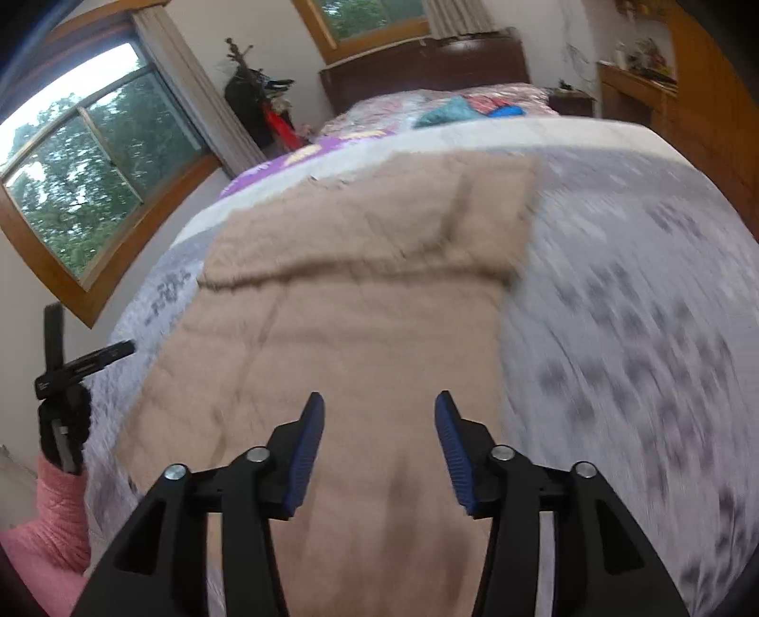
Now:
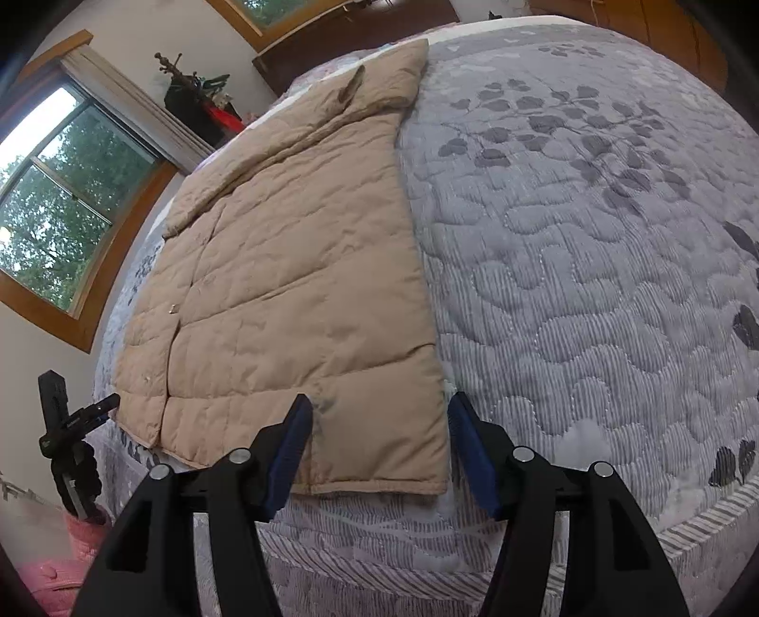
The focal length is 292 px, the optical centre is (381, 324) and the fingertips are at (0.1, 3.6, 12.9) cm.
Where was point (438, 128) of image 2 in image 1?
[541, 331]
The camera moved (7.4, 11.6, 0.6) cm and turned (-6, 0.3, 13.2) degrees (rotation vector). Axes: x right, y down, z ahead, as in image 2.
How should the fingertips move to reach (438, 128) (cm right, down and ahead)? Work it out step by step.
In image 1: (541, 331)
Lens distortion: too large to triangulate
Depth by eye ≈ 19.5 cm
Right of the camera ≈ 4.6 cm
Down from the camera ≈ -15.8 cm
Offset = (right, down, depth) - fingertips = (4.6, -15.8, 19.5) - (0.1, 3.6, 12.9) = (4.5, -19.4, 6.6) cm
Between the fingers? no
